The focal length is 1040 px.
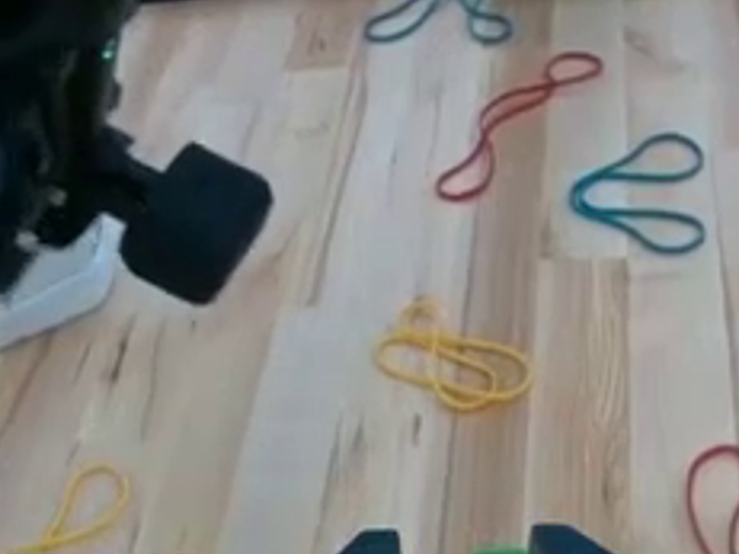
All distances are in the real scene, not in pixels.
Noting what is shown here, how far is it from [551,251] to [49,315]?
0.870 ft

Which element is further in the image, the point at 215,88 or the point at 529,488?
the point at 215,88

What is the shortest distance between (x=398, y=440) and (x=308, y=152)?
0.230 meters

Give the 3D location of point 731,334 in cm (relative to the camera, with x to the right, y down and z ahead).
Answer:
(16.4, 2.7, 46.9)

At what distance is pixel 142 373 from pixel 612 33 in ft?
1.173

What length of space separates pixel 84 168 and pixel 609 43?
1.266 feet

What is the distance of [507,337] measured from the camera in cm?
49.4

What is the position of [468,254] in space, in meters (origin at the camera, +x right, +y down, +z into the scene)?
(0.051, -0.010, 0.540)

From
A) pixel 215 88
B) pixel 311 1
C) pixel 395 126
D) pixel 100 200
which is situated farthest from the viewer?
pixel 311 1

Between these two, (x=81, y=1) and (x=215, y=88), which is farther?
(x=215, y=88)

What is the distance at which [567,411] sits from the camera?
0.456 metres

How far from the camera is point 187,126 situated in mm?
677

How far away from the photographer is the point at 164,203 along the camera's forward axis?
36.9cm

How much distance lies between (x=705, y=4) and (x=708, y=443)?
340mm

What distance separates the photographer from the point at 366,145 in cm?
62.4

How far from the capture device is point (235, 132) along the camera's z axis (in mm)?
661

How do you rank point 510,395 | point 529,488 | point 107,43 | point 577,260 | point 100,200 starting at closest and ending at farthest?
point 107,43, point 100,200, point 529,488, point 510,395, point 577,260

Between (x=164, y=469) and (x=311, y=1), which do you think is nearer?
(x=164, y=469)

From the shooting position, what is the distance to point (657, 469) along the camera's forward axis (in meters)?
0.424

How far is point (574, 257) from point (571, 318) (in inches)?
1.63

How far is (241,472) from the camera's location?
1.530ft

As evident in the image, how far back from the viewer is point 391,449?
0.459 m

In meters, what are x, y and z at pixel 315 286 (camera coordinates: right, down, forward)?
(-0.028, 0.006, 0.545)
